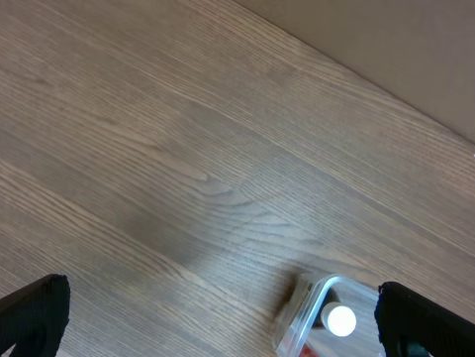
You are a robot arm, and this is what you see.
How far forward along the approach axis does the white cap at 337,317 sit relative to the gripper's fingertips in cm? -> Something like 15.9 cm.
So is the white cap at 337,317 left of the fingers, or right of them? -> From what I can see, right.
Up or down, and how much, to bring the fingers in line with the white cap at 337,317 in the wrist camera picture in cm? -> I'd say 19.6 cm down.
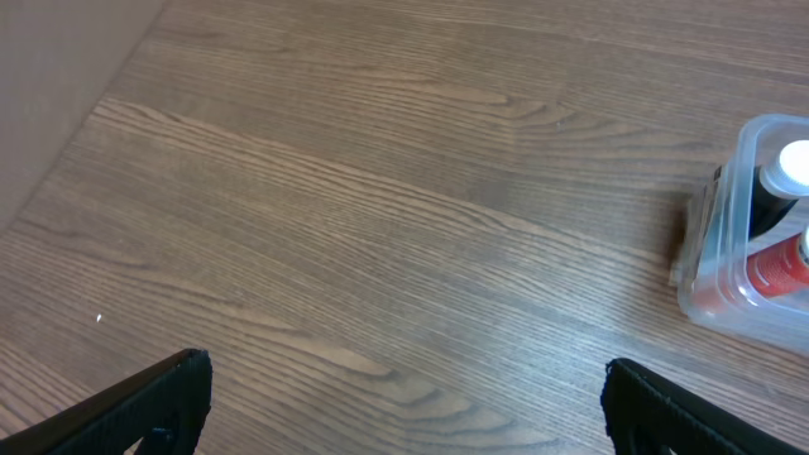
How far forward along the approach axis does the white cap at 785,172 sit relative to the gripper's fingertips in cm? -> Something like 15.3 cm.
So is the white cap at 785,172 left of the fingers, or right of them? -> From what I can see, right.
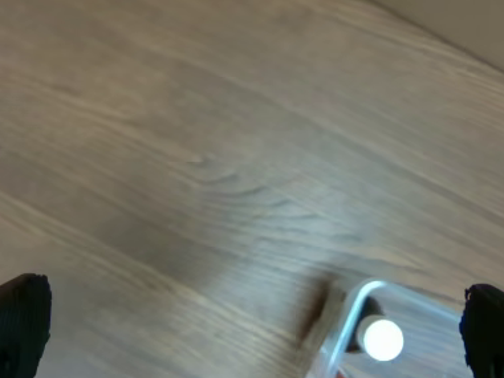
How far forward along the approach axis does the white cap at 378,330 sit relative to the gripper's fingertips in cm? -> Something like 16.2 cm.
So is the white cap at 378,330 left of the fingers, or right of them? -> From what I can see, right.
